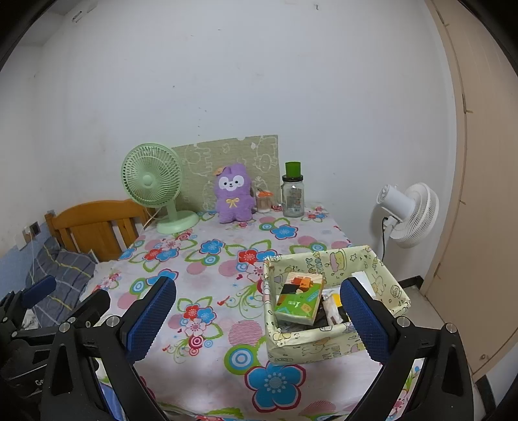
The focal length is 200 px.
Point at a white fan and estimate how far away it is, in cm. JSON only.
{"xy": [414, 209], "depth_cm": 60.3}
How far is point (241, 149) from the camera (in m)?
0.72
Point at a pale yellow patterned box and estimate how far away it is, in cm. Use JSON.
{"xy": [326, 342], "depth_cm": 19.6}
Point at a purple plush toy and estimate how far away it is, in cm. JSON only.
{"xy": [234, 203], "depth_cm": 67.2}
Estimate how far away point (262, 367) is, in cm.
23.7
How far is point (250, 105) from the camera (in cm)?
65.2
